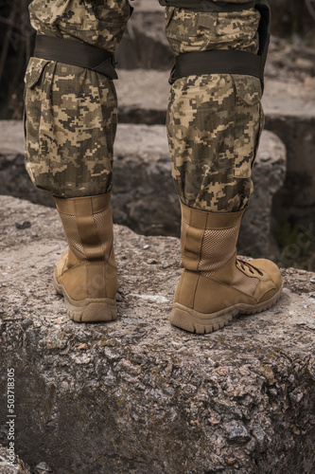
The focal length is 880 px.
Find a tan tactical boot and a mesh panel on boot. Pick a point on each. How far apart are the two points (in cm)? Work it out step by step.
Tan tactical boot: at (218, 274), depth ≈ 177.9 cm
Mesh panel on boot: at (104, 229), depth ≈ 177.6 cm
Difference across the image ≈ 24.9 cm
Depth difference = 177.9 - 177.6 = 0.3 cm
Total distance = sqrt(difference across the image^2 + depth difference^2) = sqrt(24.9^2 + 0.3^2) = 24.9 cm
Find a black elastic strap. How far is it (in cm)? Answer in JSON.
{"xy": [217, 63], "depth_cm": 158.3}
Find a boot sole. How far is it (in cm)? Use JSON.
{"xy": [217, 318], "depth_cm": 181.3}
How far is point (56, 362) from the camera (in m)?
1.783
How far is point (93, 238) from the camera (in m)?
1.771
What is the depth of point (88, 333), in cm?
179.5
